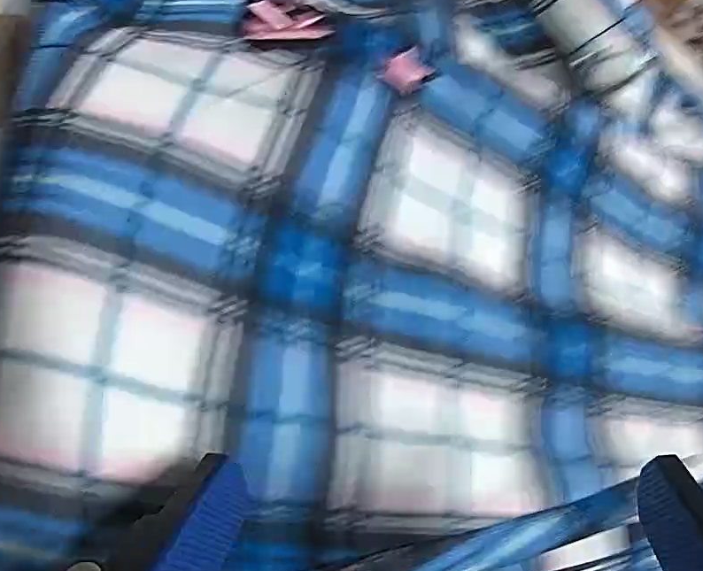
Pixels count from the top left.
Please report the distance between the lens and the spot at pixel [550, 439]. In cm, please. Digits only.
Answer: 24.2
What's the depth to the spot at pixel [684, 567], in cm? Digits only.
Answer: 7.8
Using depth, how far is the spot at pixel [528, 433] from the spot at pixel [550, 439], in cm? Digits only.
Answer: 1.3
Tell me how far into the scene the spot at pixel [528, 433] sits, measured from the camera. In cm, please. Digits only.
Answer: 23.9
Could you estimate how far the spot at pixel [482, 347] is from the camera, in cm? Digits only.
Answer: 24.8
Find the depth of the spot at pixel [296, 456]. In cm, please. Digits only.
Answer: 19.8
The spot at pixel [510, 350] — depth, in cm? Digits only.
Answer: 25.2
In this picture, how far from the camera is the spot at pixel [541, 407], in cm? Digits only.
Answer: 24.7
